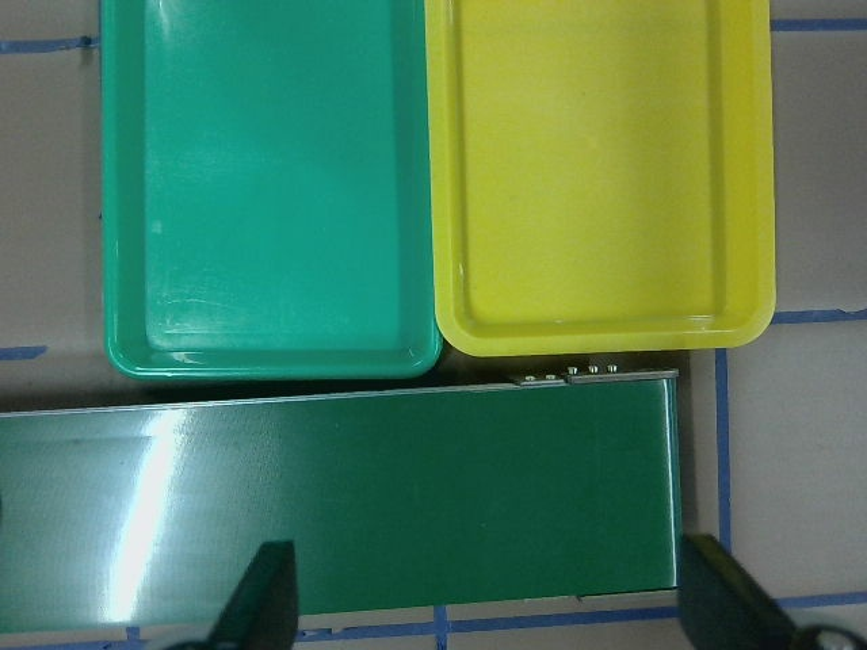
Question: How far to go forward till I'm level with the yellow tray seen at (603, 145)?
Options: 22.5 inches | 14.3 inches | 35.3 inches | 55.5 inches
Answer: 14.3 inches

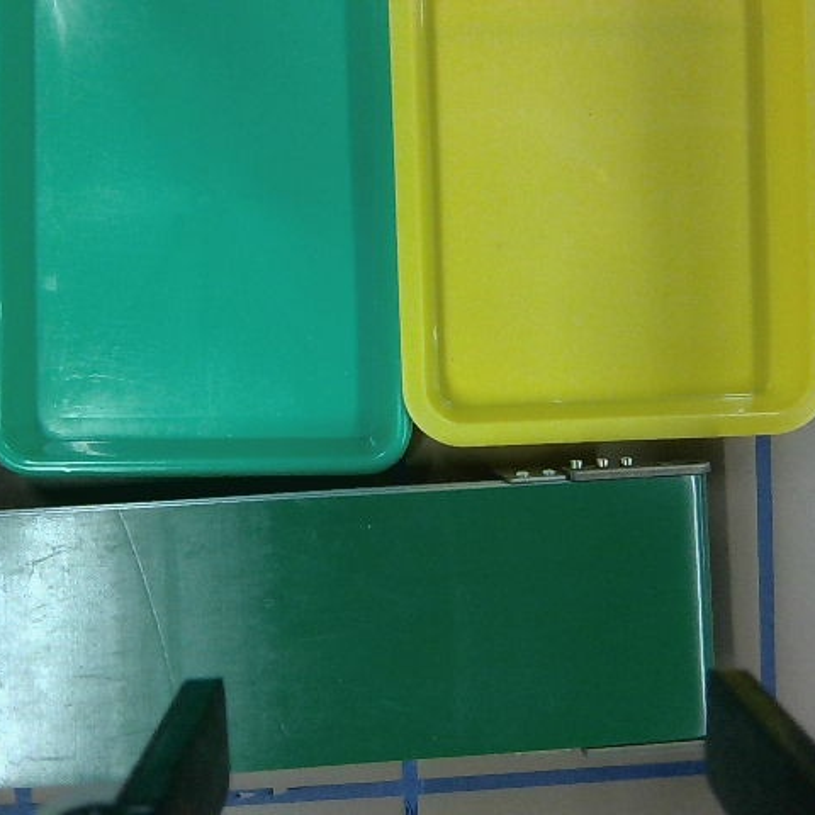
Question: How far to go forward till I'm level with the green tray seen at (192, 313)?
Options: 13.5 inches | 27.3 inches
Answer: 13.5 inches

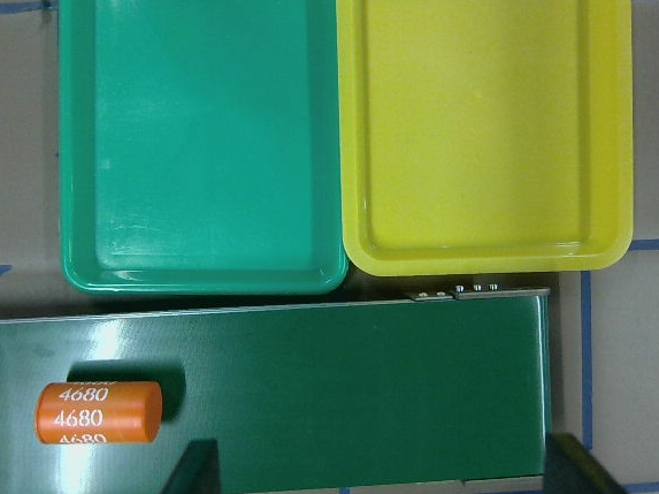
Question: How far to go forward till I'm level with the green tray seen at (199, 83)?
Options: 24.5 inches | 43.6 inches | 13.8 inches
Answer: 13.8 inches

